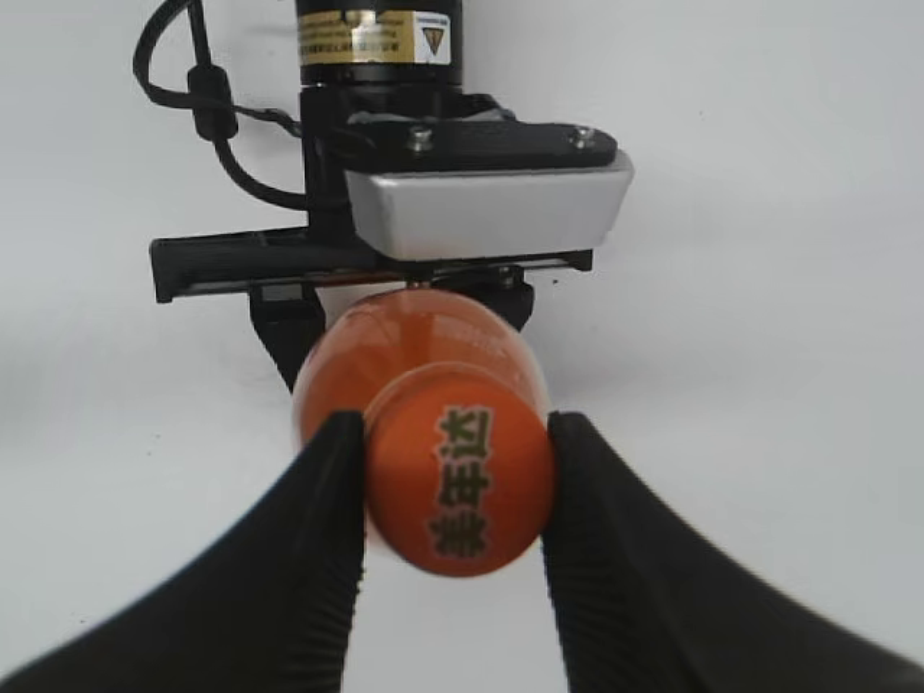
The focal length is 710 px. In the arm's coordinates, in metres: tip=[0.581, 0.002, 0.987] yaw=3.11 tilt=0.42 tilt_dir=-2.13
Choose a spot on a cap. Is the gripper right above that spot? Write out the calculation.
Cap: pixel (459, 488)
Spot straight below the gripper: (459, 472)
Gap right in the image ≈ -0.004 m
Gap up in the image ≈ 0.002 m
Image right, in the arm's axes = (cos(yaw), sin(yaw)) = (cos(3.11), sin(3.11)) = (-1.000, 0.032)
Image up, in the arm's axes = (-sin(yaw), cos(yaw)) = (-0.032, -1.000)
Move = gap right × image right + gap up × image up = -0.004 × (-1.000, 0.032) + 0.002 × (-0.032, -1.000) = (0.004, -0.002) m
Target = tip + move = (0.581, 0.002) + (0.004, -0.002) = (0.585, 0.000) m
Distance to move = √(0.004² + (-0.002)²) = 0.004 m
Lined up (within 0.02 m)? 0.004 < 0.02, so yes
